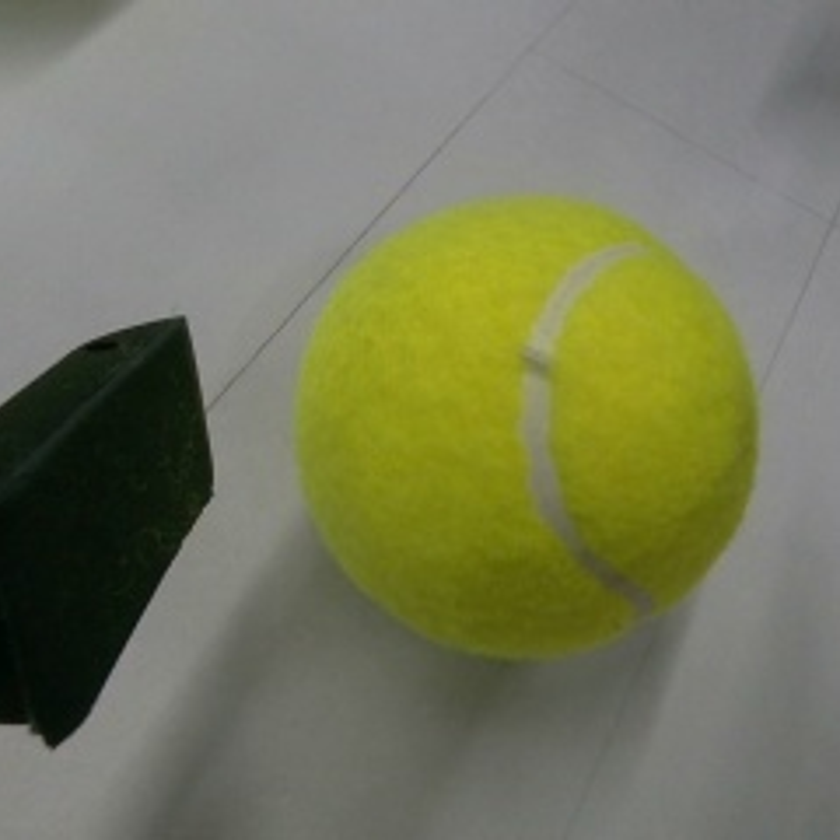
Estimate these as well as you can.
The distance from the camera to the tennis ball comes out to 8.4 cm.
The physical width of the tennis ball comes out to 5.9 cm.
